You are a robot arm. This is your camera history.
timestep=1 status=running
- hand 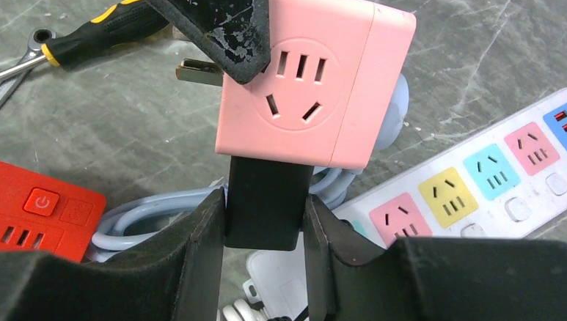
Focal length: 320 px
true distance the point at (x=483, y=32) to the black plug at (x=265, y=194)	30 centimetres
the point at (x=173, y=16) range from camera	8 centimetres
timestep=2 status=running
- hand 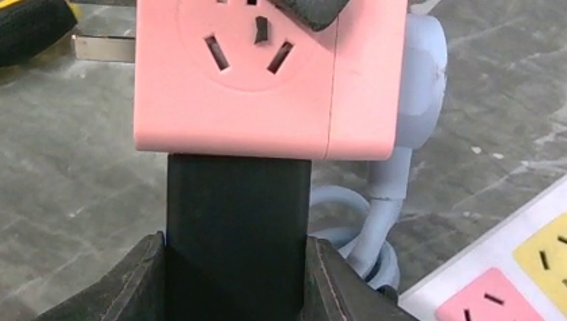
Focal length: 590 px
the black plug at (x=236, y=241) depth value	14 centimetres
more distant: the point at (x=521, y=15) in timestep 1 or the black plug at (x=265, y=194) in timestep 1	The point at (x=521, y=15) in timestep 1
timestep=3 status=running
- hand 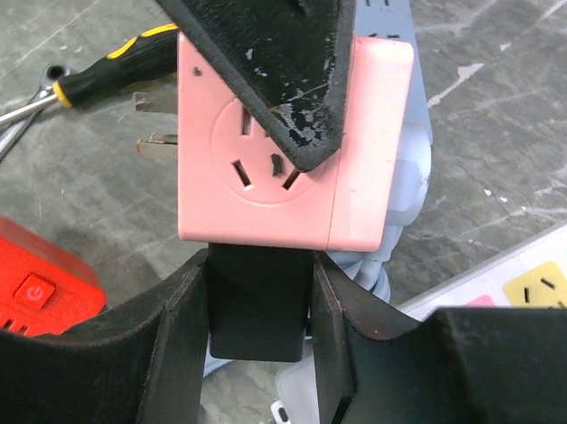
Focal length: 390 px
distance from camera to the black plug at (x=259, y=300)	13 centimetres
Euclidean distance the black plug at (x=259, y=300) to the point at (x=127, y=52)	20 centimetres
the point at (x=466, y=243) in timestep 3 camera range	24 centimetres
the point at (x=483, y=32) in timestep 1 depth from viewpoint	31 centimetres
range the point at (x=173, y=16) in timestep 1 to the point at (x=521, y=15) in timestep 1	37 centimetres
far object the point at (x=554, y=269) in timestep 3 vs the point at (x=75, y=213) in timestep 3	The point at (x=75, y=213) in timestep 3
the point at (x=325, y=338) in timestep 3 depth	9 centimetres
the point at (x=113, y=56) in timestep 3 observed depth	25 centimetres
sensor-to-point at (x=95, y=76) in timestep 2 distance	30 centimetres
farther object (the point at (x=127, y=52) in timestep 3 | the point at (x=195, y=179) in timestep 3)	The point at (x=127, y=52) in timestep 3
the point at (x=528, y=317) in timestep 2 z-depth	22 centimetres
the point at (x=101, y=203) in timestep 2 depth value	27 centimetres
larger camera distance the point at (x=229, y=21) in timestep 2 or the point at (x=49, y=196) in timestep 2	The point at (x=49, y=196) in timestep 2
